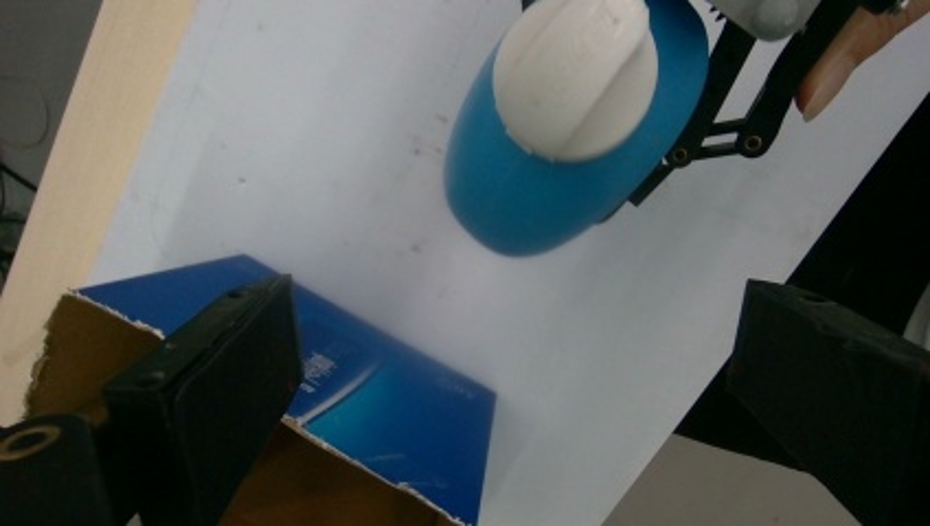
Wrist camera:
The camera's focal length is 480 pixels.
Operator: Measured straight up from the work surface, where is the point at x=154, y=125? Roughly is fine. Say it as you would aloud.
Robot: zero centimetres
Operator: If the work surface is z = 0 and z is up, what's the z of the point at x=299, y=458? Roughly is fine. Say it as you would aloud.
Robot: six centimetres
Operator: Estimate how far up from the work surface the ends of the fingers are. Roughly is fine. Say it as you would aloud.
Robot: twenty-seven centimetres
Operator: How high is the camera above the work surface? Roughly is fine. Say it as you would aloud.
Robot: thirty-eight centimetres
